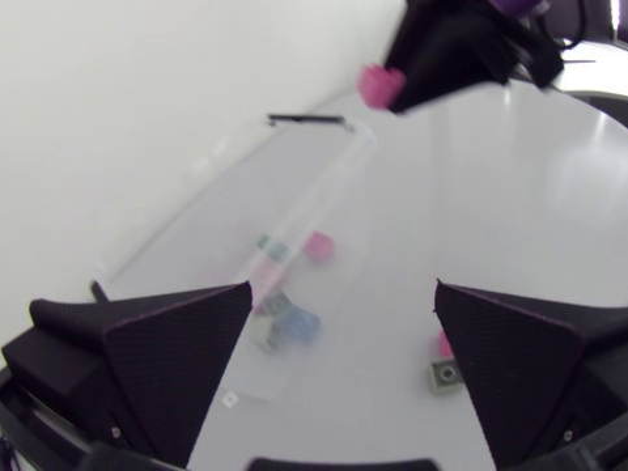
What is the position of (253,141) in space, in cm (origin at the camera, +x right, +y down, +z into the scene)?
(-8.1, -12.1, 37.0)

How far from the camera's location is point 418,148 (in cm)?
52.8

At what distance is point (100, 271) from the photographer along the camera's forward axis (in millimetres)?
242

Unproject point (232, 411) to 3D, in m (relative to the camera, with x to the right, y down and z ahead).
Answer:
(-0.097, 0.201, 0.288)

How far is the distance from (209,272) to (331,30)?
0.75 meters

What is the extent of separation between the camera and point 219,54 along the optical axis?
51.6 cm

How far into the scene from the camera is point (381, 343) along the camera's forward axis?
11.97 inches

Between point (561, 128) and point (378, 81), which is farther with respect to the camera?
point (561, 128)

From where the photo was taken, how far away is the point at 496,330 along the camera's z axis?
5.9 centimetres

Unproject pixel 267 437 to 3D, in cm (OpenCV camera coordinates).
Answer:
(-5.4, 21.5, 26.0)

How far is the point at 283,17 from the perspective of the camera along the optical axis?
22.91 inches

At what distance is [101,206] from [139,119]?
17.4 cm

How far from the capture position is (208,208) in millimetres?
344

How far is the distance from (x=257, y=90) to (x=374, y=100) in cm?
54.2

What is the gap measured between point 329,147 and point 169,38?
1.349ft

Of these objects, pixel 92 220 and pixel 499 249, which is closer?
pixel 499 249

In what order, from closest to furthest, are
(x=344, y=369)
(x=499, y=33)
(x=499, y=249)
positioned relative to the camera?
(x=499, y=33), (x=344, y=369), (x=499, y=249)

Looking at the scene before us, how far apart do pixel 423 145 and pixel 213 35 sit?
488 millimetres

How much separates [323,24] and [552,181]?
70.4cm

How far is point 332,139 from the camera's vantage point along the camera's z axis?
1.010 ft

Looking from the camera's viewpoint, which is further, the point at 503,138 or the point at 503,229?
the point at 503,138

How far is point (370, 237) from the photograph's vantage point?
0.41 meters

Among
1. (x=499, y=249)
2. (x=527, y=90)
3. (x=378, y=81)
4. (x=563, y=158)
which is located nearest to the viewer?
(x=378, y=81)
